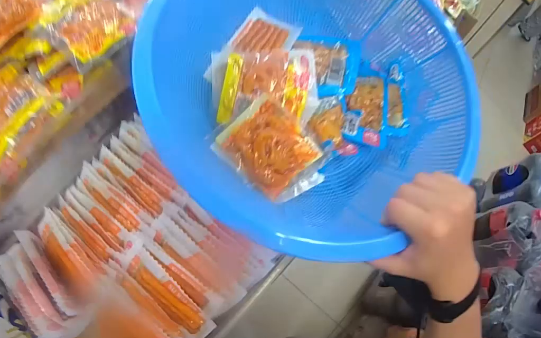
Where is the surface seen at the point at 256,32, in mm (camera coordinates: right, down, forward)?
(-13, -166, 372)

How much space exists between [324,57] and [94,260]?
350mm

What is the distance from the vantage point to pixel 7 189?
10.22 inches

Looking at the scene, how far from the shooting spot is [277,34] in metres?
0.373

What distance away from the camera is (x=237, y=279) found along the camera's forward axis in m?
0.312

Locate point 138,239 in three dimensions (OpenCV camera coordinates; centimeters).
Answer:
(-13.4, 7.2, 30.8)

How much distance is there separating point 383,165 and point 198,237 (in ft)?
0.750

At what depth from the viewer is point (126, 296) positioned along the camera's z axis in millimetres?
293

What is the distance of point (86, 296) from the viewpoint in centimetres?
29.6

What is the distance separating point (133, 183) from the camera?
0.329 metres

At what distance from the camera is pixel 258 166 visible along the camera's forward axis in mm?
330

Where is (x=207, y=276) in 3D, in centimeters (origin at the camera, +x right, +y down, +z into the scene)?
(-6.2, 10.7, 30.8)

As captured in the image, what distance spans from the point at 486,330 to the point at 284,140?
644 millimetres

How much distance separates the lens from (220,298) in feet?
0.998

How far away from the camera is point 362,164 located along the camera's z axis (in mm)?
367
